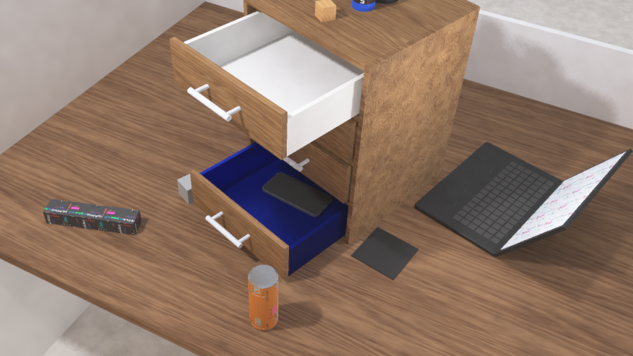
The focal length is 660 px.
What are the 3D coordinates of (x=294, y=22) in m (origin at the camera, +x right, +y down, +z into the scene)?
(-0.039, -0.281, 1.199)

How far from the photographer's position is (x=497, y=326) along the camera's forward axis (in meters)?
1.263

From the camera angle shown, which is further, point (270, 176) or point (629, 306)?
point (270, 176)

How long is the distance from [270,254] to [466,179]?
1.728ft

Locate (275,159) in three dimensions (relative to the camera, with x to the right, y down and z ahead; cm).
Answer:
(-9.7, -4.4, 156.6)

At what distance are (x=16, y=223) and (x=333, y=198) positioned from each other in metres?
0.675

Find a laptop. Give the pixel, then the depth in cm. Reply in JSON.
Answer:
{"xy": [511, 199], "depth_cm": 150.3}

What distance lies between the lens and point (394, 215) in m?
1.468

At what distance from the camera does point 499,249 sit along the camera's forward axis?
4.544 ft

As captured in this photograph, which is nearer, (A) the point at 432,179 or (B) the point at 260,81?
(B) the point at 260,81

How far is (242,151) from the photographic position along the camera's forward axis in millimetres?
1467

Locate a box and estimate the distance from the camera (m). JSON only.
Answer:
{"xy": [92, 217], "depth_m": 1.374}

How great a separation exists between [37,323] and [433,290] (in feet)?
3.931

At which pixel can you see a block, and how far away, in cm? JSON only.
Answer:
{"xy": [325, 10], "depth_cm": 119.0}

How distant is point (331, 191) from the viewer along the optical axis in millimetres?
1329

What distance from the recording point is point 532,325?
126.9cm

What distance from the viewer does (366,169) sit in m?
1.279

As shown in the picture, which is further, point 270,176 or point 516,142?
point 516,142

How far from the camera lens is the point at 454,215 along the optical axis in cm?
145.7

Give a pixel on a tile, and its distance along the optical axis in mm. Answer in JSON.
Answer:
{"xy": [385, 253], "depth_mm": 1381}

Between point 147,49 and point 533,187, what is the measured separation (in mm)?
1129
